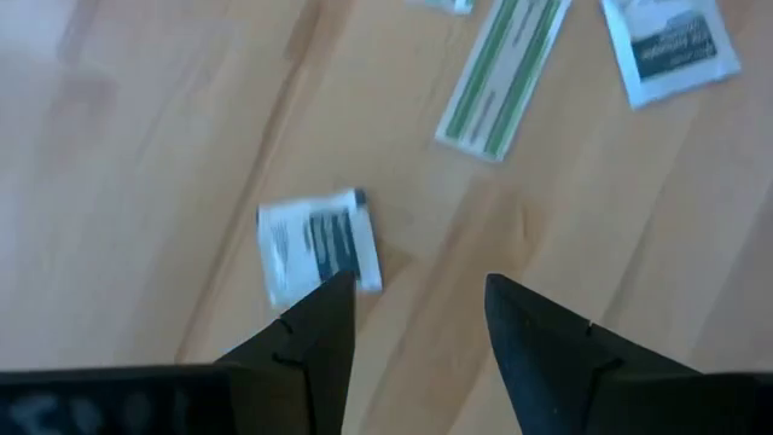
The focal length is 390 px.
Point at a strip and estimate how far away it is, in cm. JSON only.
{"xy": [500, 73], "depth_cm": 19.0}
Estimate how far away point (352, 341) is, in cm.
9.7
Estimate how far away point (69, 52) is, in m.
0.198
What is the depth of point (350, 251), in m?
0.193
